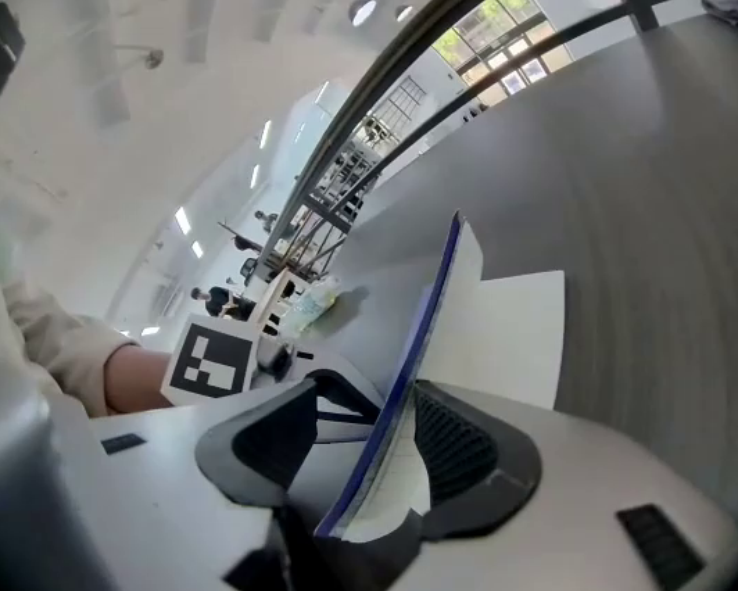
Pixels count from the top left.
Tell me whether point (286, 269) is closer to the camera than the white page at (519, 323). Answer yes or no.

no

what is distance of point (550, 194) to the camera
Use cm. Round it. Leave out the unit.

16

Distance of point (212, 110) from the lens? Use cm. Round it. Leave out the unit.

181

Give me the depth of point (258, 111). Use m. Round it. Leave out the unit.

2.23

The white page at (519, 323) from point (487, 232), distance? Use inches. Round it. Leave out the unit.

5

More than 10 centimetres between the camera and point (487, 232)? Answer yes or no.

yes

